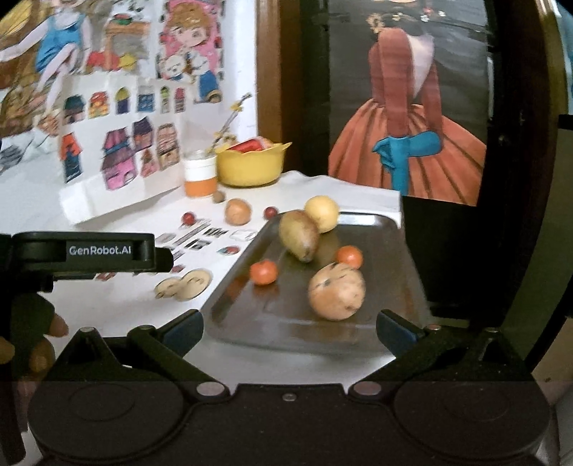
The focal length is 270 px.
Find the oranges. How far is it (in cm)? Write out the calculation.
Pixel: (263, 271)
Opposite edges: (249, 278), (277, 268)
Size in the image = √((277 − 249)² + (278 − 268)²) = 30 px
True size ≈ 3.2 cm
Distance = focal length × true size ÷ size in the image = 270 × 3.2 ÷ 30 = 28.8 cm
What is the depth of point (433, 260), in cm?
98.9
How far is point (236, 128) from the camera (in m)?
0.77
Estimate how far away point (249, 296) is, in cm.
27.2
